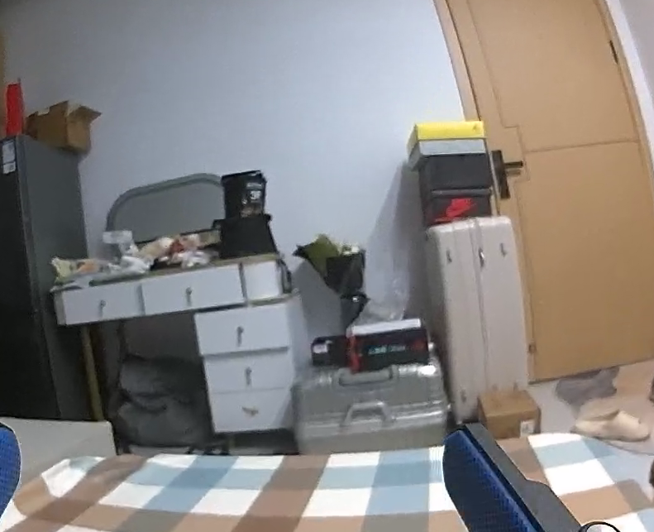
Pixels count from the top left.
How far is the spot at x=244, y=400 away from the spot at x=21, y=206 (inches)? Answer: 47.6 inches
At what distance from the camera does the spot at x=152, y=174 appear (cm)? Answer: 227.5 centimeters
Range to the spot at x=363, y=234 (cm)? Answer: 219.3 centimeters
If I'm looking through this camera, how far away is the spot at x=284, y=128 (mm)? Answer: 2210 millimeters
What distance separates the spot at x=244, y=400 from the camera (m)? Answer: 1.796 meters
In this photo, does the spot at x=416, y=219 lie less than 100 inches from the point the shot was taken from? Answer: Yes
